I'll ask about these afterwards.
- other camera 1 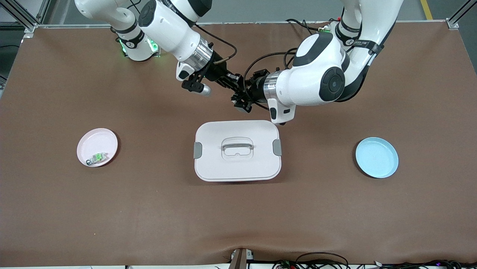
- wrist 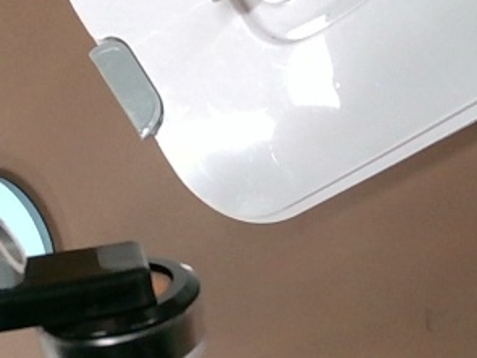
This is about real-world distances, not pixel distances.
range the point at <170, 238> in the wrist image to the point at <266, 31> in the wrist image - 0.34 m
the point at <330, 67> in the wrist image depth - 0.32 m
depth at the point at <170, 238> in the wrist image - 0.63 m
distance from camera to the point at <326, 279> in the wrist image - 0.54 m
